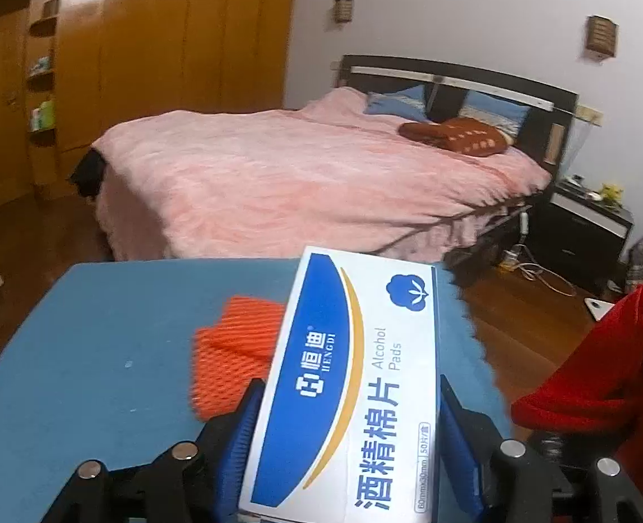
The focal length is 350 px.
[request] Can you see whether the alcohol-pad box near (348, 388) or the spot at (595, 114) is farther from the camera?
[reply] spot at (595, 114)
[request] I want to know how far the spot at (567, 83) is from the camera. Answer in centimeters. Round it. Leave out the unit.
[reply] 148
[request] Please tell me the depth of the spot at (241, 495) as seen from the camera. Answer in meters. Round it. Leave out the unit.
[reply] 0.07
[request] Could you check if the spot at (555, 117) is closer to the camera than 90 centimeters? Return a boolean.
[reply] false
